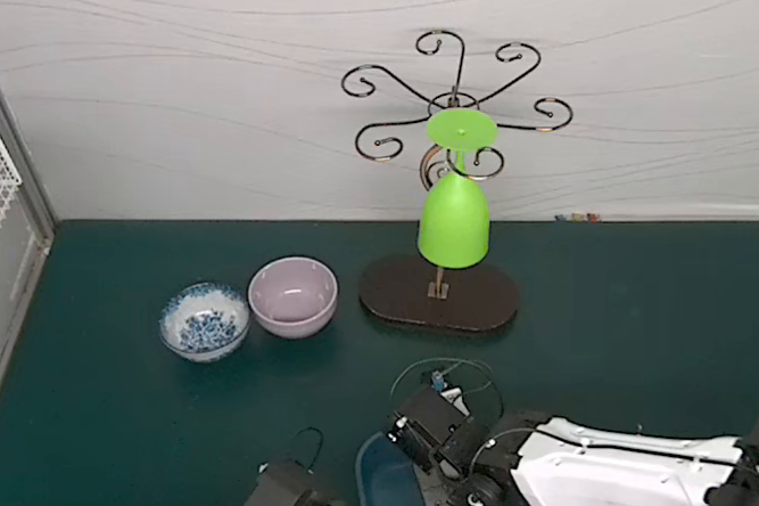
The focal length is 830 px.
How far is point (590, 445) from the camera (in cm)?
61.9
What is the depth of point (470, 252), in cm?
96.8
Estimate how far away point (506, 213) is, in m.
1.269
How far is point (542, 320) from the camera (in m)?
1.142
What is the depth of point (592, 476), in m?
0.601
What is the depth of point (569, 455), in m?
0.628
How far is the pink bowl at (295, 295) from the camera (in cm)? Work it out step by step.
Edge pixels: (249, 295), (341, 295)
Real span ~ 11.9 cm
Span in the image = 341 - 249 = 92 px
Distance = focal length * real span / span in the image = 830 * 11.9 / 92 = 107.4 cm
